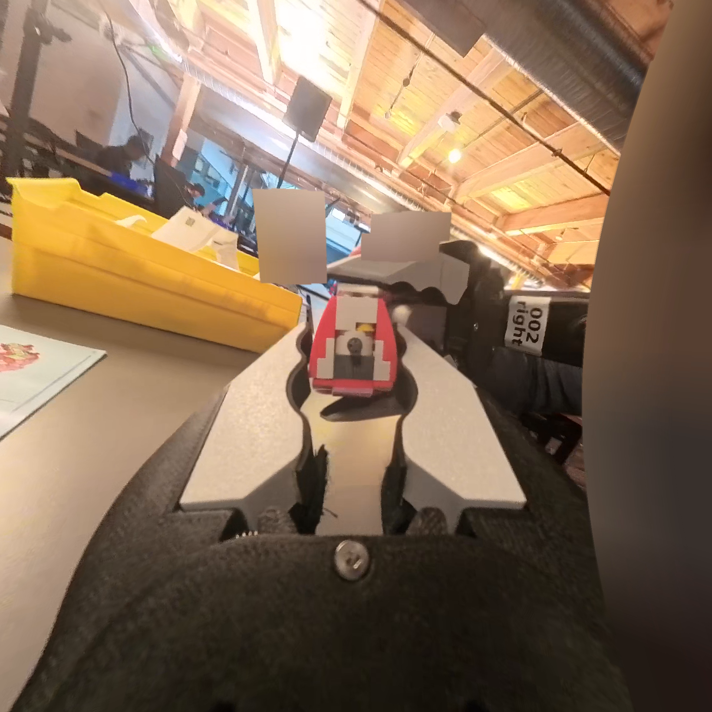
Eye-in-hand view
Q1. In this photo, does the beige table @ x=115, y=424 lie less than 28 cm from the point the shot was taken from?
A1. Yep.

Q2. Give me the depth of the yellow bin @ x=135, y=277.
A2. Depth: 31.8 cm.

Q3. If you measured from the camera, would pixel x=158, y=188 or the printed sheet @ x=38, y=370 be closer?
A3. It's the printed sheet @ x=38, y=370.

Q4. which is nearer, pixel x=3, y=483 or pixel x=456, y=42
A4. Pixel x=3, y=483 is nearer.

Q5. In this picture, how far from the camera is pixel x=477, y=499?
A5. The camera is 6.3 cm from pixel x=477, y=499.

